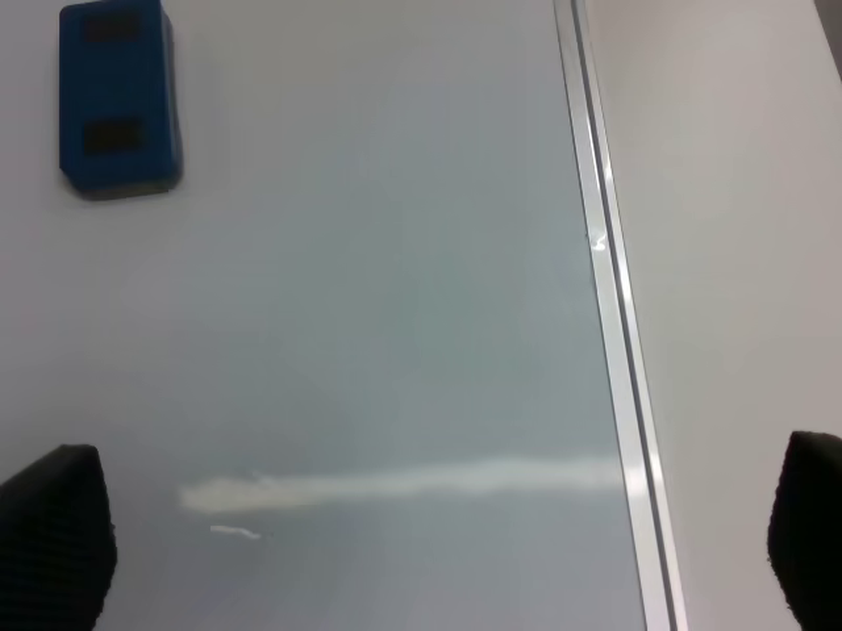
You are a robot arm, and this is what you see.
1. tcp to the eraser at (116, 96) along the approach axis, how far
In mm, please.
323 mm from the fingertips.
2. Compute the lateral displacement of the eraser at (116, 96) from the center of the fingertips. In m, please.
It comes to 0.157 m left.
